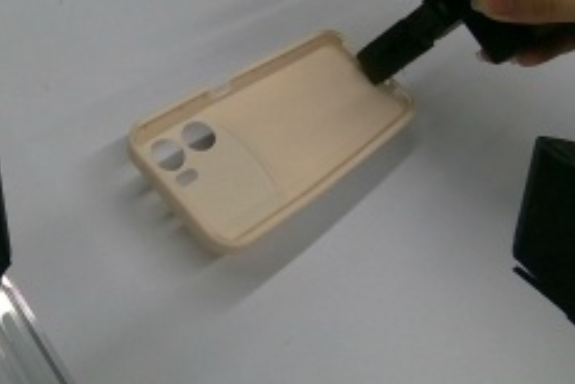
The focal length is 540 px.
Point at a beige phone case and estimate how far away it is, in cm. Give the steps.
Position in the image: (241, 152)
Edges: (234, 77), (317, 195)
Span in the image = sqrt((317 - 234)^2 + (195 - 77)^2) = 144 px
True span: about 8.1 cm
Distance = focal length * true span / span in the image = 540 * 8.1 / 144 = 30.4 cm
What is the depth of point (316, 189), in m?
0.289
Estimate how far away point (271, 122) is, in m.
0.304
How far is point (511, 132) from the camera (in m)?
0.374
